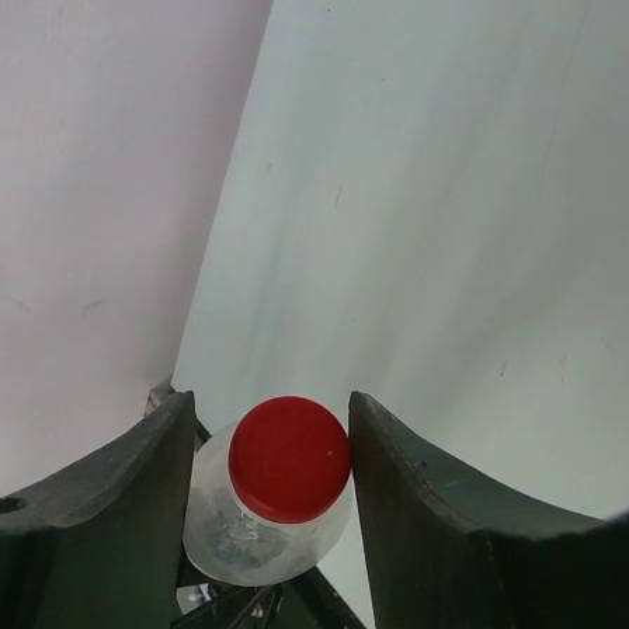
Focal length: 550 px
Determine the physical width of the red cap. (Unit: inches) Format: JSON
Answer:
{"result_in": 1.1}
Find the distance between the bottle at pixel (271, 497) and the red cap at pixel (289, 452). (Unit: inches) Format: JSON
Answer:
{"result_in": 0.4}
